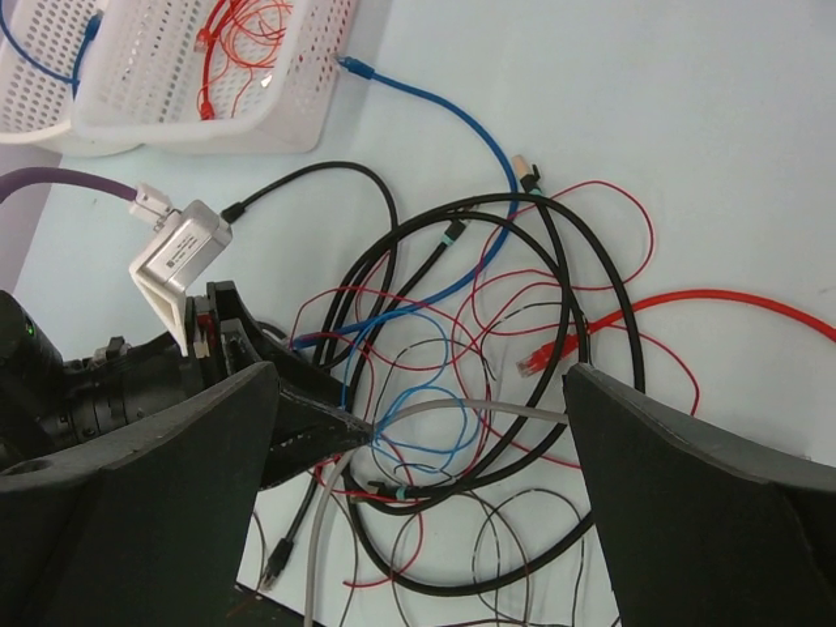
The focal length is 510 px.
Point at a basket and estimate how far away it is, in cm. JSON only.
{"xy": [144, 79], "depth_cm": 53.6}
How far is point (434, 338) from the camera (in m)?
0.398
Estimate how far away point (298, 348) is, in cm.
43.3
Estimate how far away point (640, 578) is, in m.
0.098
